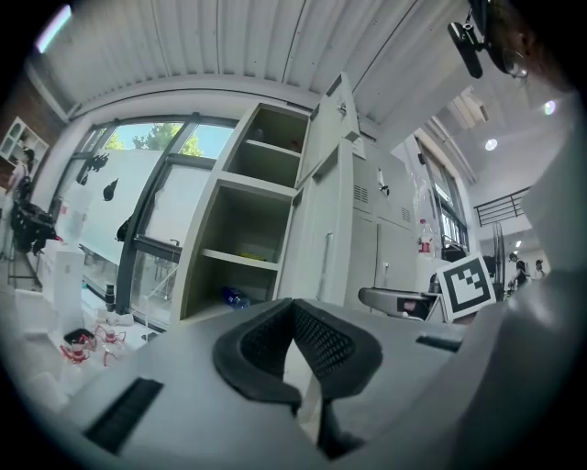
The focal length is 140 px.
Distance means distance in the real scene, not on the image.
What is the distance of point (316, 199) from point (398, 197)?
55.6 cm

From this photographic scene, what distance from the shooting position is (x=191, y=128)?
1.130 m

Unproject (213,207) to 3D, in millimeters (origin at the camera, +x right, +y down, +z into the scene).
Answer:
(-245, -80, 392)

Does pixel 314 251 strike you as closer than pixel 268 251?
Yes

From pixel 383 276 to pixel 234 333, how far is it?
0.545 meters

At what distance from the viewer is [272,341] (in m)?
0.077

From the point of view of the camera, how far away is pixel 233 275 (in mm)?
692

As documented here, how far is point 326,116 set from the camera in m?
0.355

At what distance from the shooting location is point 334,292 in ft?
0.447

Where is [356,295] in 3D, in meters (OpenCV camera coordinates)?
(0.207, 0.202, 0.404)

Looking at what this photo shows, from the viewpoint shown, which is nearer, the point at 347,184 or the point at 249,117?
the point at 347,184

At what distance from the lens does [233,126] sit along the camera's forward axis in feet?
4.169

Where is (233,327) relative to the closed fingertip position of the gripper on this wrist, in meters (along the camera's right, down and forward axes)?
(-0.040, -0.003, -0.047)

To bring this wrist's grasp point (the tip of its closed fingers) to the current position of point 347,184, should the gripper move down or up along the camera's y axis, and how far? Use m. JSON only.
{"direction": "up", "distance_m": 0.117}

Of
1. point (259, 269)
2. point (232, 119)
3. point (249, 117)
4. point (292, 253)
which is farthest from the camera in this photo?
point (232, 119)

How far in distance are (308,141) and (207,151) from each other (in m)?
1.242

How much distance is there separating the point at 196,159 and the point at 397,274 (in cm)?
166.7

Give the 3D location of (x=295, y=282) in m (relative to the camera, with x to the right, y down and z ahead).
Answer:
(0.006, 0.090, 0.244)

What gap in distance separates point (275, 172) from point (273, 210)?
219 millimetres

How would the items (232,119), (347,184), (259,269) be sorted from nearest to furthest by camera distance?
(347,184) < (259,269) < (232,119)

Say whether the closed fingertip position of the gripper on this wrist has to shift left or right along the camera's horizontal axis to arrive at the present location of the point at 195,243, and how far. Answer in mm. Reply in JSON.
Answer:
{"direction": "left", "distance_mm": 270}

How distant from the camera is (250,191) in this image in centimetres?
42.4

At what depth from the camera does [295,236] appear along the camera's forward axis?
1.178 feet

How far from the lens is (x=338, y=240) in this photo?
0.492 ft

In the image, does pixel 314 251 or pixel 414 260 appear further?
pixel 414 260

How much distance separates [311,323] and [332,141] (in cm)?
35.0

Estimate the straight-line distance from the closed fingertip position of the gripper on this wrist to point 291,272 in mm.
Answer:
215
